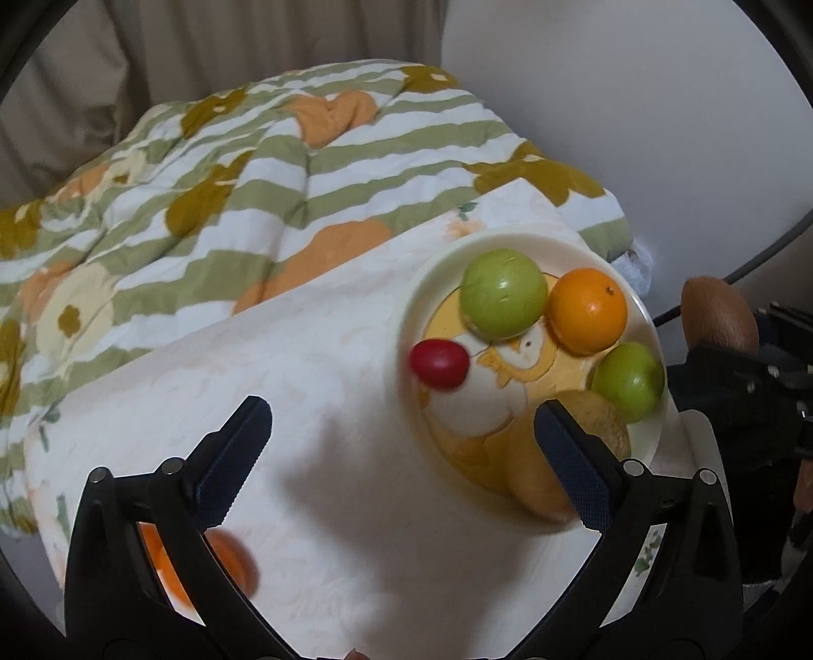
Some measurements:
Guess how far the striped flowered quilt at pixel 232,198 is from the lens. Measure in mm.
406 millimeters
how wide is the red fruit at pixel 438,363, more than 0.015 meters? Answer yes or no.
yes
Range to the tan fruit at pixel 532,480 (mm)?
117 millimeters
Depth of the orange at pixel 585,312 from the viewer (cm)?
16.5 centimeters
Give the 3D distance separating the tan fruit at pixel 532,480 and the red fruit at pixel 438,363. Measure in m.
0.078 meters
